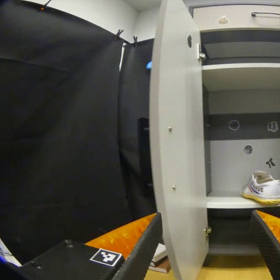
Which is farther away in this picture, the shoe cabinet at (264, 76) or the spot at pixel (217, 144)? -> The spot at pixel (217, 144).
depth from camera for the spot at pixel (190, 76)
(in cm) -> 35.7 centimeters.
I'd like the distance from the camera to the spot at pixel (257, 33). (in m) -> 0.374 meters.
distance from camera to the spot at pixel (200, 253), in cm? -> 37.1 centimeters.
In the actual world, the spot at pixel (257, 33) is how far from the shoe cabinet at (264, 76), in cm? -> 17.8 centimeters.
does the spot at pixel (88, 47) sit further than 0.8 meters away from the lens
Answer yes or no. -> Yes.
